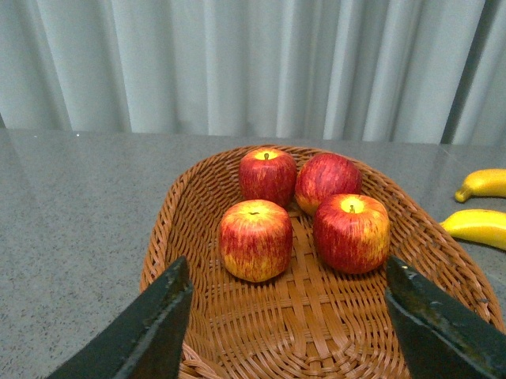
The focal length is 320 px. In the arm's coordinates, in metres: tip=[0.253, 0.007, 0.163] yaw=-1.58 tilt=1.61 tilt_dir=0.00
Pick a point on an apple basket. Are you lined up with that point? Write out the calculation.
Apple basket: pixel (316, 317)
Spot straight below the gripper: below the image
Error right in the image ≈ 0.045 m
Error up in the image ≈ 0.098 m
Image right, in the arm's axes = (cos(yaw), sin(yaw)) = (cos(-1.58), sin(-1.58)) = (-0.009, -1.000)
Image up, in the arm's axes = (-sin(yaw), cos(yaw)) = (1.000, -0.009)
Move = error right * image right + error up * image up = 0.045 * (-0.009, -1.000) + 0.098 * (1.000, -0.009) = (0.098, -0.046) m
New position = tip + move = (0.253, 0.007) + (0.098, -0.046) = (0.351, -0.039) m
Length of the move = sqrt(0.098^2 + (-0.046)^2) = 0.108 m
Lined up (within 0.02 m)? 0.108 >= 0.02, so no
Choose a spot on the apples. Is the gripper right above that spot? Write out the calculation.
Apples: pixel (254, 239)
Spot straight below the gripper: below the image
Error right in the image ≈ -0.006 m
Error up in the image ≈ 0.125 m
Image right, in the arm's axes = (cos(yaw), sin(yaw)) = (cos(-1.58), sin(-1.58)) = (-0.009, -1.000)
Image up, in the arm's axes = (-sin(yaw), cos(yaw)) = (1.000, -0.009)
Move = error right * image right + error up * image up = -0.006 * (-0.009, -1.000) + 0.125 * (1.000, -0.009) = (0.125, 0.005) m
New position = tip + move = (0.253, 0.007) + (0.125, 0.005) = (0.378, 0.012) m
Length of the move = sqrt(0.125^2 + 0.005^2) = 0.125 m
Lined up (within 0.02 m)? 0.125 >= 0.02, so no
